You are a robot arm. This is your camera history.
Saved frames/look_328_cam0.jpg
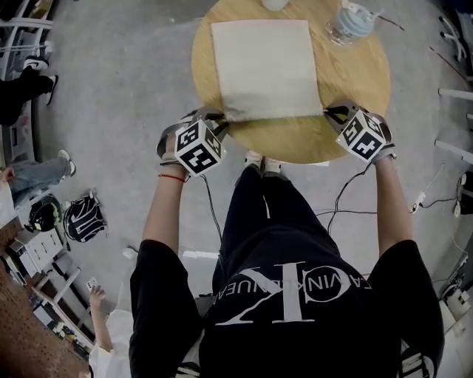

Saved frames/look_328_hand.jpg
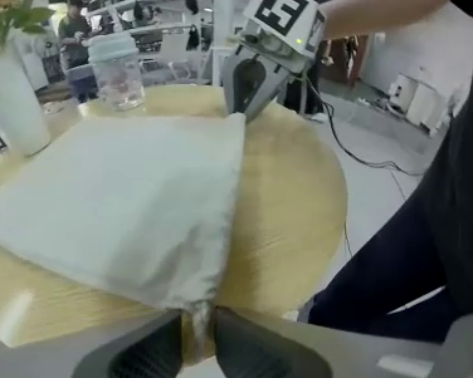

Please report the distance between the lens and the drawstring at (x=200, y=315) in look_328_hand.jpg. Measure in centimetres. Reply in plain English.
It's about 7.9 cm away.
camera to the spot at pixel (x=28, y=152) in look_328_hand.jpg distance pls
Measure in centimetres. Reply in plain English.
It's about 20.1 cm away.
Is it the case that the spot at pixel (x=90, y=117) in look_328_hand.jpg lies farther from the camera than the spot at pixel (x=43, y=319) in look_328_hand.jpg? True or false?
True.
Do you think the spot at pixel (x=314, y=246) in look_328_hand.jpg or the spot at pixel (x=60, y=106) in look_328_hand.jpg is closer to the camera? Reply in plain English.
It's the spot at pixel (x=314, y=246) in look_328_hand.jpg.
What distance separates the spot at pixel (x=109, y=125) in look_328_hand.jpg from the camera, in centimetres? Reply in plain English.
Roughly 25.6 cm.
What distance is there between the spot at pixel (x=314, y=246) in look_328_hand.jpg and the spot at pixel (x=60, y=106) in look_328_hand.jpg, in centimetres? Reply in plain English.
I get 464.3 cm.
